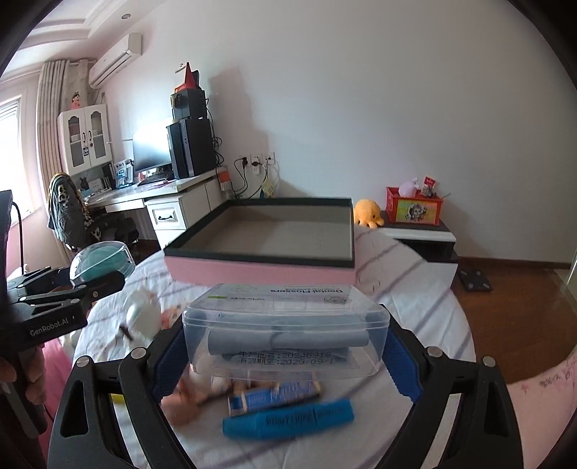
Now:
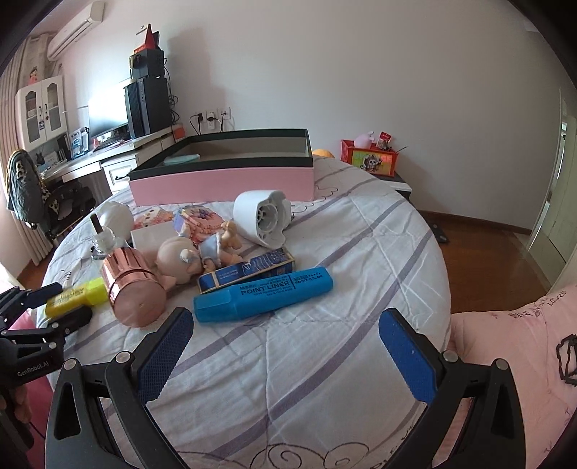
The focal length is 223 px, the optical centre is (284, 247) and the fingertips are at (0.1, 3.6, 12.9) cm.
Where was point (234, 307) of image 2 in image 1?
[258, 434]
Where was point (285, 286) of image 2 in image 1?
[308, 419]
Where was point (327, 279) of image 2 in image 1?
[349, 415]
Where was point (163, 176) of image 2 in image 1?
[199, 261]
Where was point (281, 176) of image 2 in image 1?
[321, 277]
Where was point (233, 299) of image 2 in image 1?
[258, 428]
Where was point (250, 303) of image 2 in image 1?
[273, 432]
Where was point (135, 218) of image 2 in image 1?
[165, 310]
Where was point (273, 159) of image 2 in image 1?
[314, 259]
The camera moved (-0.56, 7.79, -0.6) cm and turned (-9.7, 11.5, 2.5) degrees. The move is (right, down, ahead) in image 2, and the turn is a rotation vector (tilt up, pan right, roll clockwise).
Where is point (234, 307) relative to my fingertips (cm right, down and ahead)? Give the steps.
In image 1: (258, 434)
Lens distortion: too large to triangulate
Depth ~ 14.2 cm
Right of the camera ~ -3.3 cm
Down from the camera ~ 4.0 cm
Offset = (right, down, depth) - fingertips = (-3.3, 4.0, 14.2) - (0.1, 3.6, 12.9) = (-3.4, 0.4, 1.3) cm
Would the fingertips close on that exact spot? maybe
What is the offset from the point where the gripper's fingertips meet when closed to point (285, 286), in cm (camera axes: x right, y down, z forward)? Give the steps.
In image 1: (308, 419)
Lens distortion: too large to triangulate
Depth ~ 15.6 cm
Right of the camera = (x - centre x) * depth / focal length = (285 - 284) * 15.6 / 223 = 0.1 cm
Down from the camera = (y - centre y) * depth / focal length = (286 - 247) * 15.6 / 223 = 2.7 cm
Offset = (right, down, depth) - fingertips = (0.1, 2.7, 15.6) - (0.1, 3.6, 12.9) = (0.0, -0.9, 2.7) cm
Would the fingertips close on that exact spot? no
